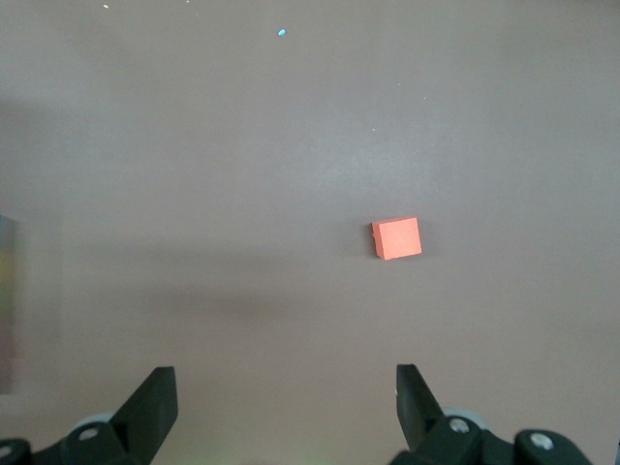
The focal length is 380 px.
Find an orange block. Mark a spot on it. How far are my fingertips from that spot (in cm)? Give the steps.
Where the fingertips would meet: pixel (287, 370), depth ≈ 16.4 cm
Orange block: pixel (397, 234), depth ≈ 60.0 cm
Forward = object depth - fingertip depth = 60.0 - 16.4 = 43.6 cm
Right of the fingertips ≈ 14.7 cm
Down from the fingertips ≈ -5.8 cm
Straight-line distance = √(forward² + right² + down²) = √(43.6² + 14.7² + (-5.8)²) = 46.4 cm
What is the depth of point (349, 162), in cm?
64.7
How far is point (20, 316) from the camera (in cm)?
65.6
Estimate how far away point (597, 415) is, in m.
0.701
